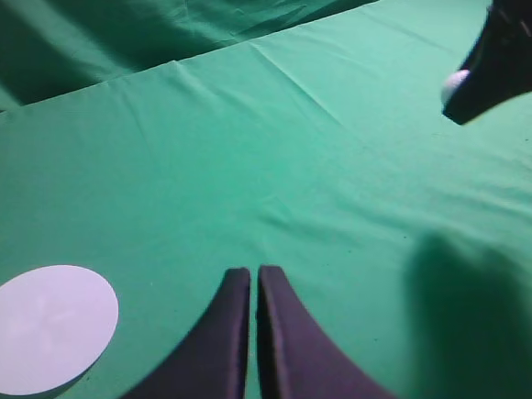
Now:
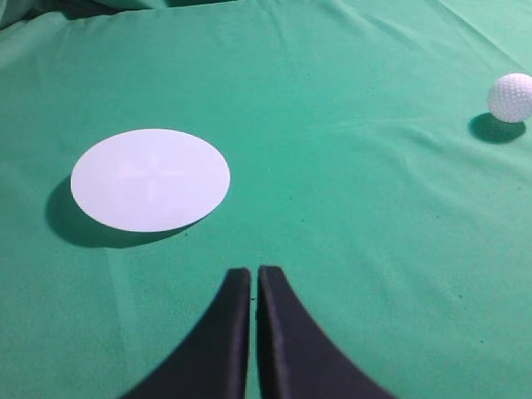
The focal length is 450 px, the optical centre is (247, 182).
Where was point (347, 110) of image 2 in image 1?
[209, 200]
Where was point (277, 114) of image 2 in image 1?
[149, 218]
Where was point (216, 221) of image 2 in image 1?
[114, 354]
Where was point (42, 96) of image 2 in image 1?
out of view
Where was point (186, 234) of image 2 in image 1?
[88, 377]
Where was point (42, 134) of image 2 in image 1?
out of view
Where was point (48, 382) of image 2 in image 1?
out of view
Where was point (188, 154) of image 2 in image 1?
[74, 288]
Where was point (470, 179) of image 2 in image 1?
[313, 251]
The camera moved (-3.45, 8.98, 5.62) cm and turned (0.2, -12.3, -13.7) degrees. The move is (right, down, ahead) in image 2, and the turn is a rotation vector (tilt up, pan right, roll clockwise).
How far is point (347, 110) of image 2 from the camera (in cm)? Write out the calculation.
Same point in image 1: (209, 200)
Lens distortion: small
Without the rotation = (209, 200) rotated by (-0.2, 12.3, 13.7) degrees = (302, 204)
Disparity in y = 204 − 110 = 94 px
Pixels from centre = 204 − 182 = 22 px
Depth = (focal length × move down − pixels from centre × move ahead) / disparity = (450 × 8.98 − 22 × 5.62) / 94 = (4041 − 123.64) / 94 = 3917.36 / 94 = 41.7 cm
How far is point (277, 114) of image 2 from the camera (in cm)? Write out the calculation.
Same point in image 1: (149, 218)
Lens distortion: small
Without the rotation = (149, 218) rotated by (-0.2, 12.3, 13.7) degrees = (240, 206)
Disparity in y = 206 − 114 = 92 px
Pixels from centre = 206 − 182 = 24 px
Depth = (focal length × move down − pixels from centre × move ahead) / disparity = (450 × 8.98 − 24 × 5.62) / 92 = (4041 − 134.88) / 92 = 3906.12 / 92 = 42.5 cm
